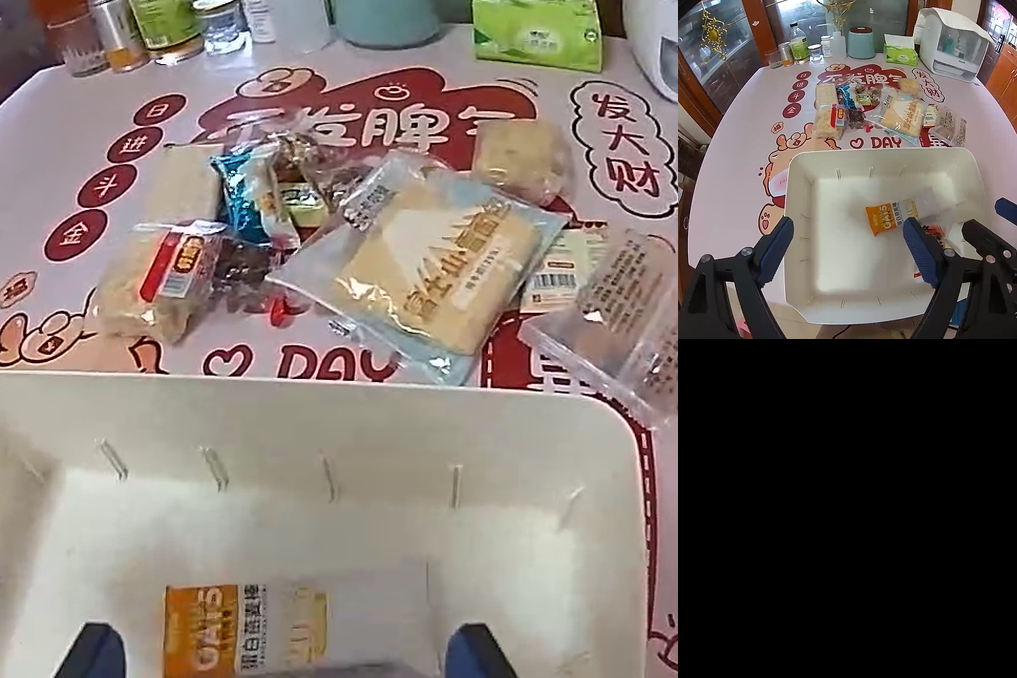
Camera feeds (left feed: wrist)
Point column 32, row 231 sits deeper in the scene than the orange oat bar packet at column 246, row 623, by 0.257m.
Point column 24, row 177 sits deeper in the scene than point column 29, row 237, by 0.077m.
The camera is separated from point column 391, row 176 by 0.406m.
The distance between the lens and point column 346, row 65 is 0.624m.
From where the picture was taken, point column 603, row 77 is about 0.568m away.
